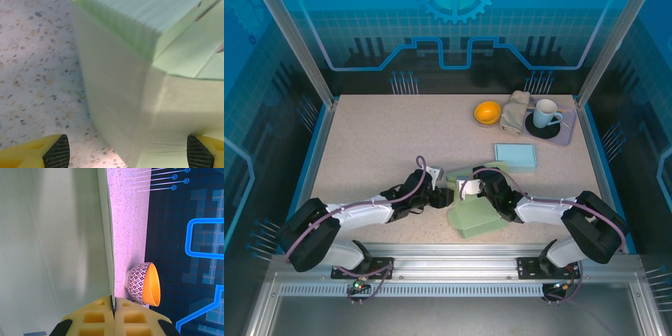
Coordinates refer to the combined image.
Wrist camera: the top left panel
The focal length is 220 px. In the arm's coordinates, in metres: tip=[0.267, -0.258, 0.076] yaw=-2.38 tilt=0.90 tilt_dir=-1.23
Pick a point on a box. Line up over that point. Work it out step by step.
Box: at (131, 84)
Where the gripper would land: (85, 143)
Offset right in the image ~ -0.009 m (measured in the arm's xy plane; from this camera angle, the point appears right of the landing spot)
Offset up in the image ~ 0.022 m
Image right, in the arm's axes = (cos(yaw), sin(yaw)) = (cos(-2.38), sin(-2.38)) = (-0.724, -0.690)
Image up, in the arm's axes = (-sin(yaw), cos(yaw)) = (0.690, -0.724)
Move = offset right * image right + offset up * image up = -0.009 * (-0.724, -0.690) + 0.022 * (0.690, -0.724) = (0.022, -0.010) m
New position = tip + move = (0.267, -0.258) + (0.022, -0.010) = (0.289, -0.268) m
Length of the move = sqrt(0.022**2 + (-0.010)**2) = 0.024 m
Lined up to begin with (within 0.02 m)? 0.024 >= 0.02, so no
